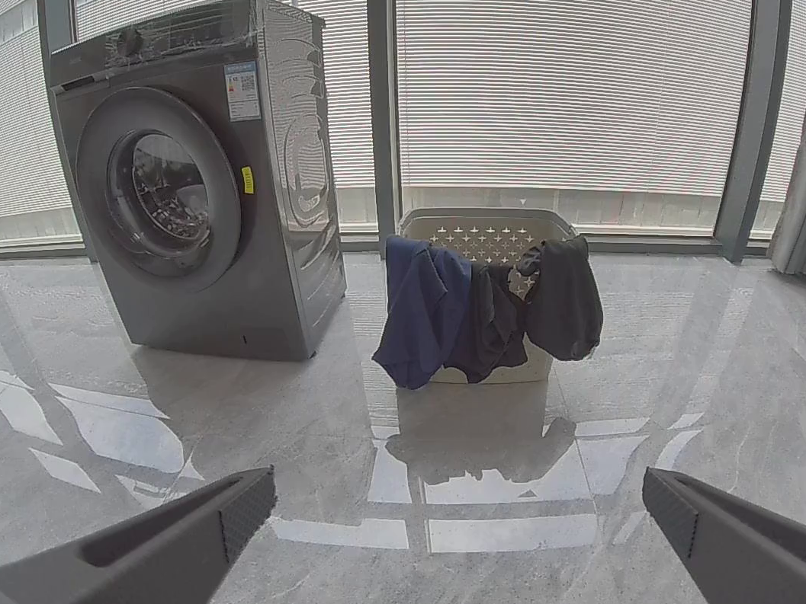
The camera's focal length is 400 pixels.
> Starting at the blue garment at (429, 280) in the picture, would you move down or up to reach the grey washing machine at (191, 117)?
[a] down [b] up
b
> From the camera's view, to reach the grey washing machine at (191, 117), which way must the blue garment at (429, 280) travel horizontally?
[a] right [b] left
b
> As the image shows it, is the beige laundry basket at (485, 235) left or right of the grey washing machine at (191, 117)?
[a] left [b] right
b
> Would a robot that picked up the beige laundry basket at (485, 235) and carried it to the grey washing machine at (191, 117) need to move it farther from the camera or closer to the camera?
[a] closer [b] farther
a
> Taking the grey washing machine at (191, 117) as the reference point, is the black garment at (490, 341) to the right or to the left in the picture?
[a] left [b] right
b
> Is the blue garment at (429, 280) broader than 11 inches?
[a] Yes [b] No
b
